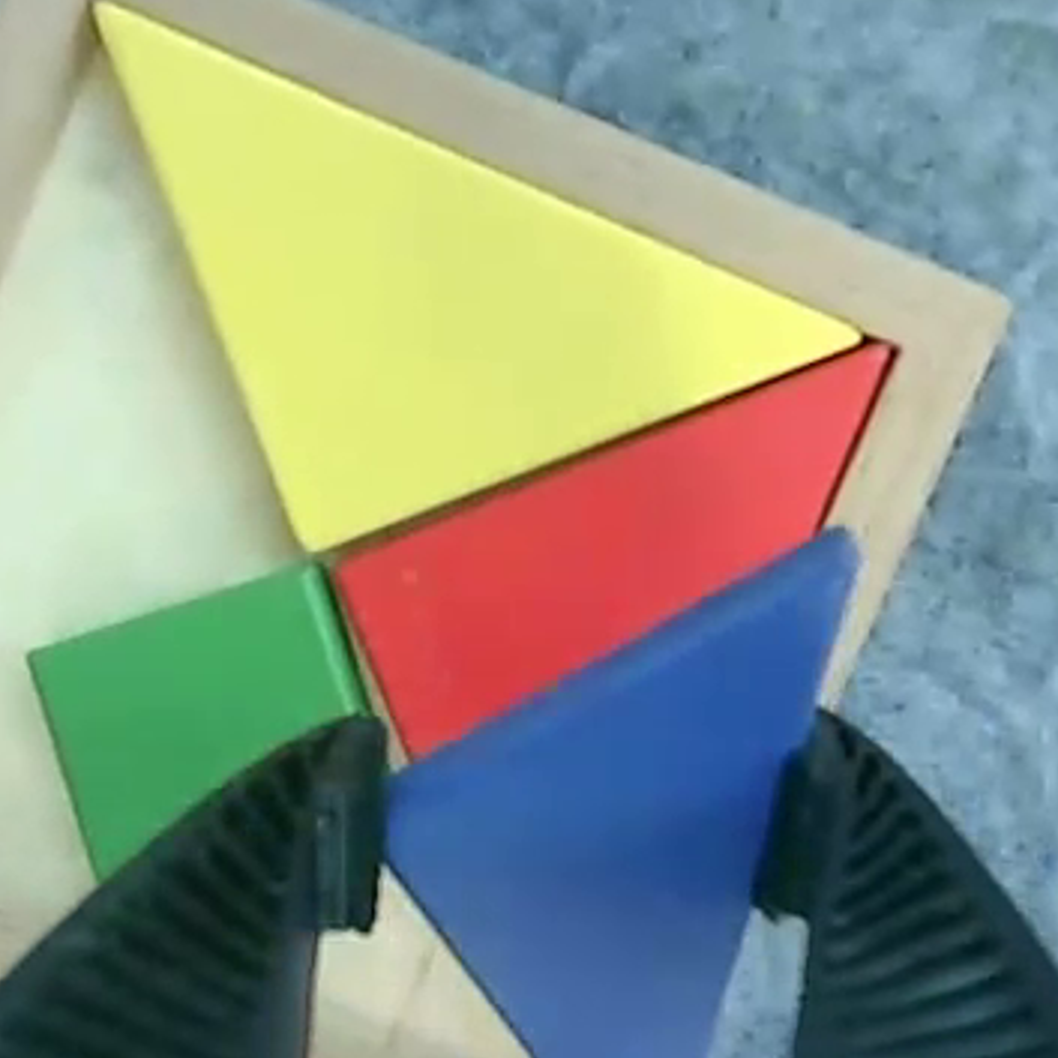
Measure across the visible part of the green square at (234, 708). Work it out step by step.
True size ≈ 3.5 cm
Edges: (62, 766), (355, 668)
Size in the image = √((355 - 62)² + (766 - 668)²) = 309 px
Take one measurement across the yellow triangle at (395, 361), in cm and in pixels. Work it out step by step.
True size ≈ 4.7 cm
Edges: (315, 545), (481, 166)
Size in the image = √((481 - 315)² + (545 - 166)²) = 414 px
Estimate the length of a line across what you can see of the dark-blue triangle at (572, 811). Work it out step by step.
True size ≈ 3.1 cm
Edges: (417, 764), (753, 867)
Size in the image = √((753 - 417)² + (867 - 764)²) = 351 px
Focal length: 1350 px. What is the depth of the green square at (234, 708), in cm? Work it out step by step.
Depth = focal length · true size / size in the image = 1350 · 3.5 / 309 = 15.3 cm
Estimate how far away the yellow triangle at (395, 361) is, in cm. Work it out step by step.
Depth = focal length · true size / size in the image = 1350 · 4.7 / 414 = 15.3 cm
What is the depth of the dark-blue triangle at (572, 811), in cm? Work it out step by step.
Depth = focal length · true size / size in the image = 1350 · 3.1 / 351 = 11.9 cm
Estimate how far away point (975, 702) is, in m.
0.160
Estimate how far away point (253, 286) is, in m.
0.154
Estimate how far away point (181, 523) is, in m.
0.162
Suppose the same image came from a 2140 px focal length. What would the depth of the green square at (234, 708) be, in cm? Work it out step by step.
Depth = focal length · true size / size in the image = 2140 · 3.5 / 309 = 24.2 cm
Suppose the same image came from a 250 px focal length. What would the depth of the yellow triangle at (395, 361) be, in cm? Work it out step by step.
Depth = focal length · true size / size in the image = 250 · 4.7 / 414 = 2.8 cm
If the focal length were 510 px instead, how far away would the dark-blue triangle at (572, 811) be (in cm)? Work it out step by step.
Depth = focal length · true size / size in the image = 510 · 3.1 / 351 = 4.5 cm
